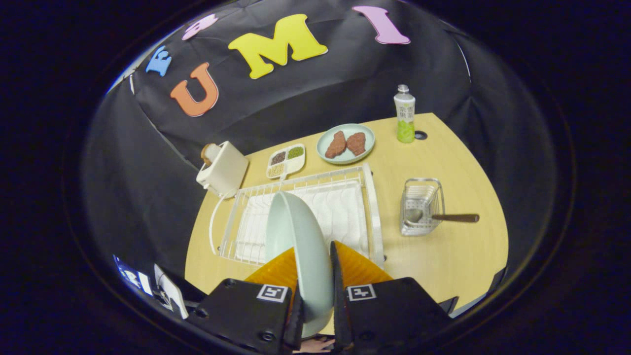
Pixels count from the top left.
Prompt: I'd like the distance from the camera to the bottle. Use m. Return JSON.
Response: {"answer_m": 0.362}

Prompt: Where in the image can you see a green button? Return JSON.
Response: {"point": null}

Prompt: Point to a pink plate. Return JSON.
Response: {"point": null}

